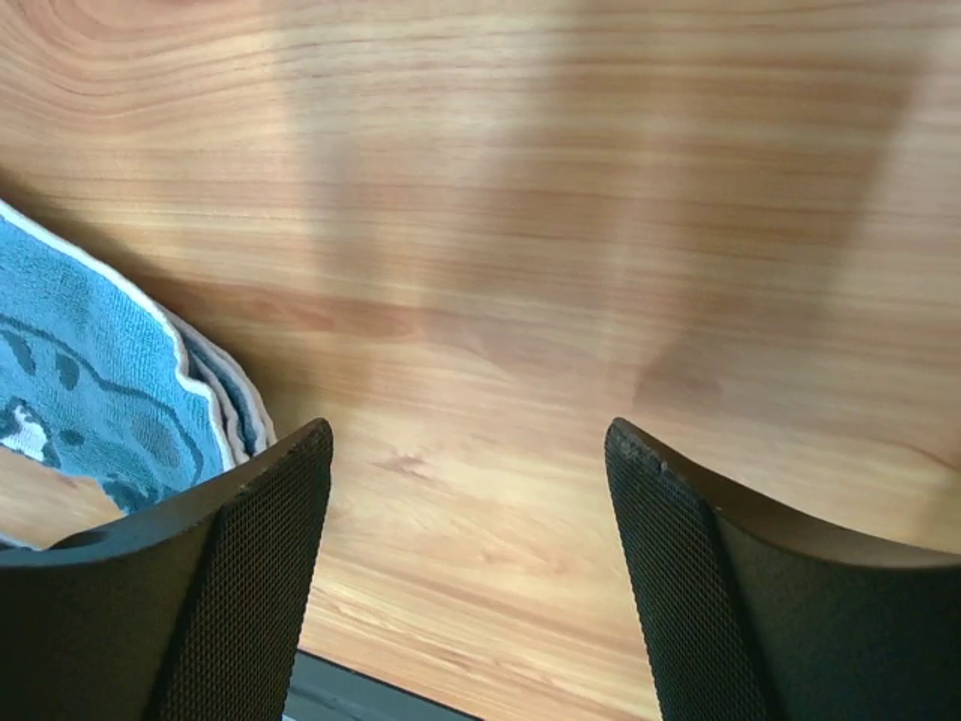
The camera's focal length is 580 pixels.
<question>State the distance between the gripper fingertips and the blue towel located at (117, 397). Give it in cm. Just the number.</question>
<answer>16.2</answer>
